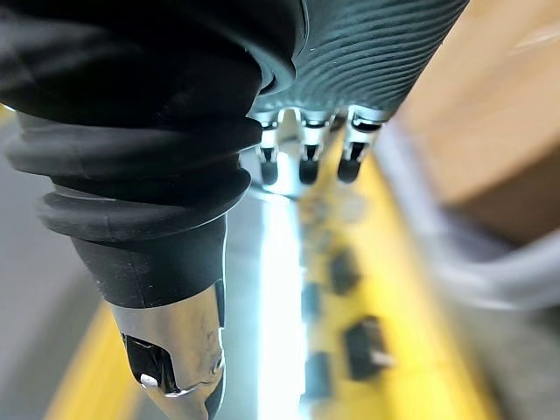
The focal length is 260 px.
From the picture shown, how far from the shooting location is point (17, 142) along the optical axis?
5.1cm

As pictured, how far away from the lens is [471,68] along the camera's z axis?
0.731 feet

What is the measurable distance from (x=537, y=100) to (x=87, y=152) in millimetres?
254

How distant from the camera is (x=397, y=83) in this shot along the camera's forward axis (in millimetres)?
86

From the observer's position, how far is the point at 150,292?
6.5 centimetres

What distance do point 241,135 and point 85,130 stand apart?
0.099 ft

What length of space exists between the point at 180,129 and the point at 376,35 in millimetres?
53

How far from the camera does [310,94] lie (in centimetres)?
9.3

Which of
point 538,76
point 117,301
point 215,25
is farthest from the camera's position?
point 538,76

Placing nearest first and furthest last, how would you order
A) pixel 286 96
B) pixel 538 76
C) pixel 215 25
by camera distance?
pixel 215 25 → pixel 286 96 → pixel 538 76

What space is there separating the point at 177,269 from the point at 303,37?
6.3 centimetres

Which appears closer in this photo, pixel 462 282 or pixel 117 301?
pixel 117 301

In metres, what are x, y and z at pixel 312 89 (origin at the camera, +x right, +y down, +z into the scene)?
(0.013, -0.043, 0.089)

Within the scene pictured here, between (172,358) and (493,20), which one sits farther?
(493,20)

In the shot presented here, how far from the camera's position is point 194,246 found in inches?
2.59

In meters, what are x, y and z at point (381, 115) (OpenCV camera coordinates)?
(0.045, -0.043, 0.109)

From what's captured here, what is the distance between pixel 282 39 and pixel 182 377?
0.09m

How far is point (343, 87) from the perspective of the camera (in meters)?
0.09

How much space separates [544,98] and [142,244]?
250mm

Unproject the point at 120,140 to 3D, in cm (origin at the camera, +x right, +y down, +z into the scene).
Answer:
(-2.8, -1.4, 4.9)

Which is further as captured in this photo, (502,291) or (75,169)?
(502,291)

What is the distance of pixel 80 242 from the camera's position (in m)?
0.06

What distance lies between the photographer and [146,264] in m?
0.06
